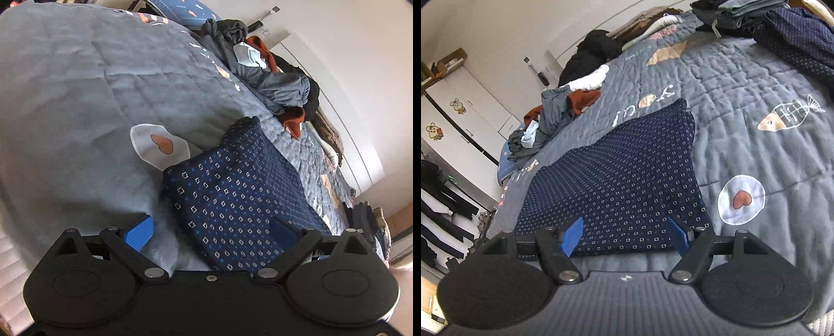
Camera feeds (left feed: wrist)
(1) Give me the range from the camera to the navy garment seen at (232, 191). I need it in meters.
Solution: 0.185 m.
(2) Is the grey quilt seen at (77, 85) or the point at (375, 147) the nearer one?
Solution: The grey quilt seen at (77, 85).
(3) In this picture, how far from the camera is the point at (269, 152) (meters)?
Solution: 0.331 m.
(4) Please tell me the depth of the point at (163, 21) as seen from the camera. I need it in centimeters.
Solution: 41.4 cm.
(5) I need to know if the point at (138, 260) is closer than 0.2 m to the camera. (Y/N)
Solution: Y.
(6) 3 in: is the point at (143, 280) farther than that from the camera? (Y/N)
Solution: N.
